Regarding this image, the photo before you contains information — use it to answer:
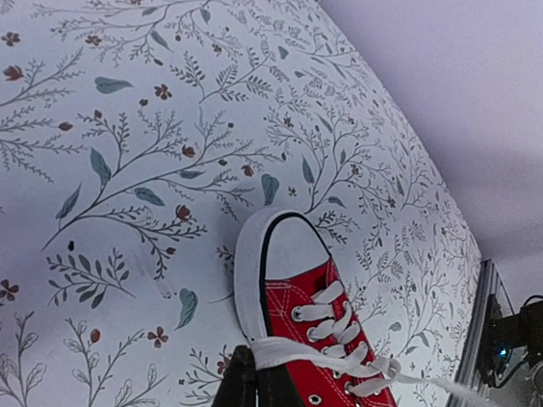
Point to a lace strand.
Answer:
(307, 350)

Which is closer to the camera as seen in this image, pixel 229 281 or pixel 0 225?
pixel 0 225

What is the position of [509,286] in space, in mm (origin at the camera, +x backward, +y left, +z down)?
(-639, -579, 204)

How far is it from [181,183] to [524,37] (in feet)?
2.113

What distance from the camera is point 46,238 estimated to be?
159mm

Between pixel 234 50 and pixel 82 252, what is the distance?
0.277 metres

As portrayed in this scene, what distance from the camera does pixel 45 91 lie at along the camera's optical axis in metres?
0.188

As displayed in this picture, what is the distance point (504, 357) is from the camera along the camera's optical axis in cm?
46.4

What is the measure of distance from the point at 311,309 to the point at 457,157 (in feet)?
1.876

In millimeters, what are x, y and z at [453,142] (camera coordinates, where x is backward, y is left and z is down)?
(-601, -379, -122)

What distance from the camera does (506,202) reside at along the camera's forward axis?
572mm

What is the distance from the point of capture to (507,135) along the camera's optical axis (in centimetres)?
52.5

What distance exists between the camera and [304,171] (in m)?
0.328

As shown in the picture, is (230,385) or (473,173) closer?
(230,385)

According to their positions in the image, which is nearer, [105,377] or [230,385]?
[230,385]

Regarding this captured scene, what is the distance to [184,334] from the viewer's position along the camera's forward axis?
0.190 m

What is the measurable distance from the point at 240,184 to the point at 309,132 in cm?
13.3

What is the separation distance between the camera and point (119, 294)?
175mm
